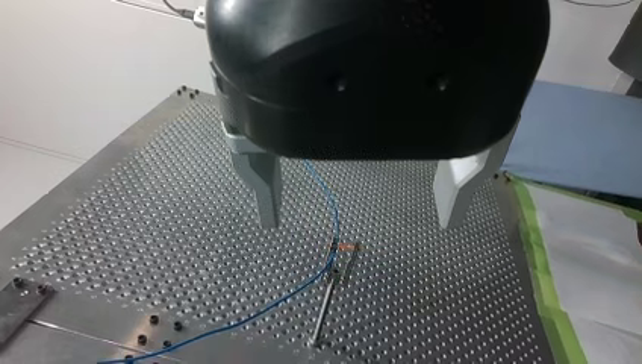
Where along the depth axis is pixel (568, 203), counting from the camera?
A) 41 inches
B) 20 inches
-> A
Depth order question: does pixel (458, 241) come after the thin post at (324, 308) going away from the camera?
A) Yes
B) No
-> A
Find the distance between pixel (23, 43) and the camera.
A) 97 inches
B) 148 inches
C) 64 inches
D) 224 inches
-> C
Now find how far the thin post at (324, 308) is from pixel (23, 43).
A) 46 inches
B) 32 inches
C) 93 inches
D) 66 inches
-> D
